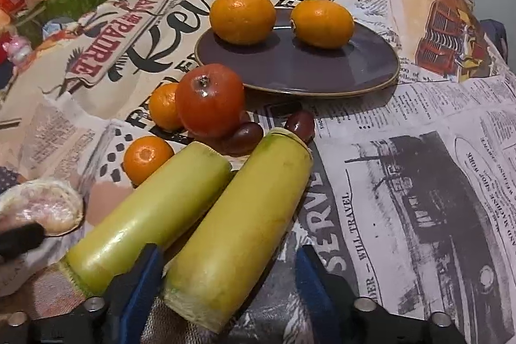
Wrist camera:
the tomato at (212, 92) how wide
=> 4 cm
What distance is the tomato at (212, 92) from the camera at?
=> 16 cm
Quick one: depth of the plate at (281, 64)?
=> 23 cm
